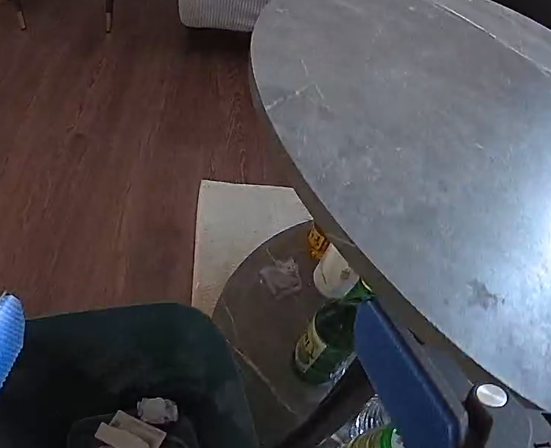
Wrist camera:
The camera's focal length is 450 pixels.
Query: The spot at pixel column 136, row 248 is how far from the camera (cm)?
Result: 76.0 cm
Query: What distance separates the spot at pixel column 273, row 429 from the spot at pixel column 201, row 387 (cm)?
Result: 9.8 cm
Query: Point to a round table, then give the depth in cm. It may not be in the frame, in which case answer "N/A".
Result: column 521, row 158, 24.0 cm
